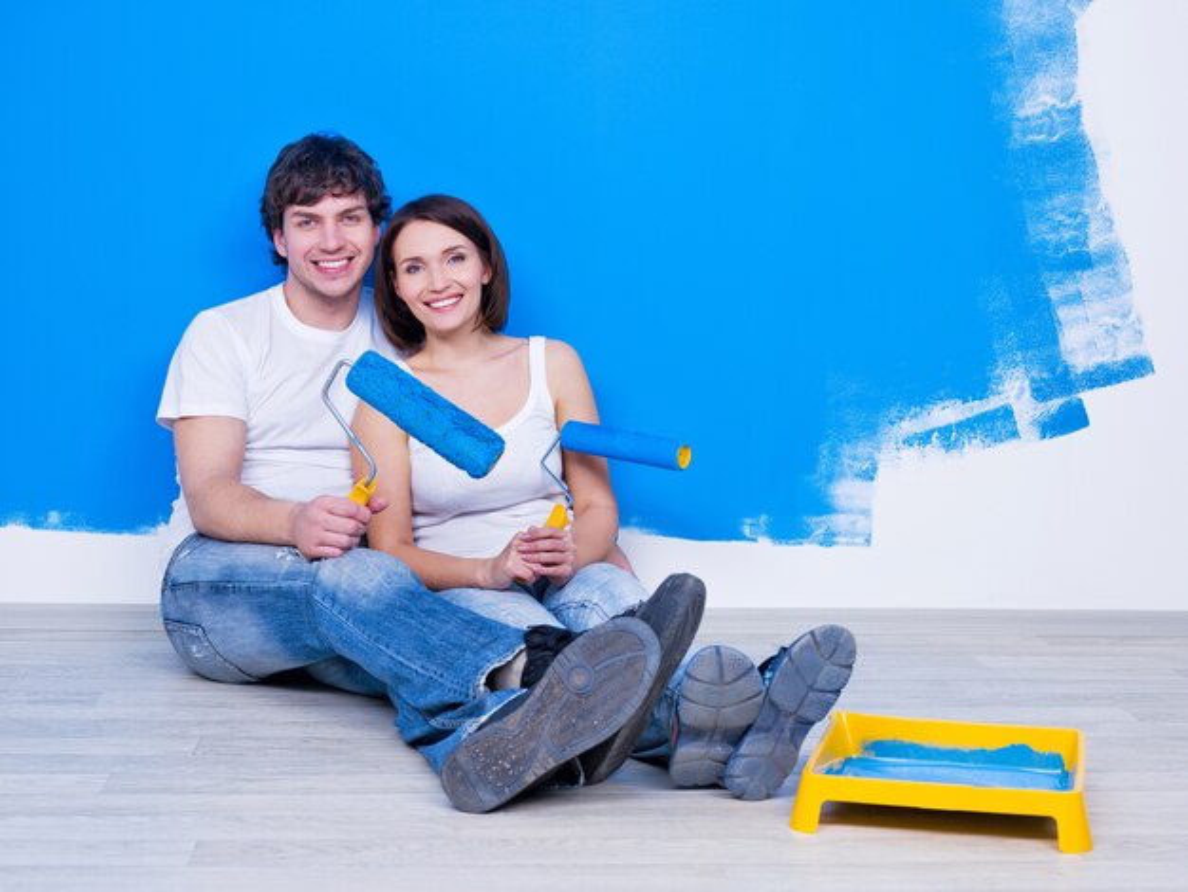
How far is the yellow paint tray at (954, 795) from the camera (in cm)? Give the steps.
Edge pixels: (802, 770), (1085, 791)
True span ≈ 31.7 cm
Span in the image = √((1085 − 802)² + (791 − 770)²) = 284 px
Focal length ≈ 1590 px
Distance = focal length × true span / span in the image = 1590 × 31.7 / 284 = 177.5 cm
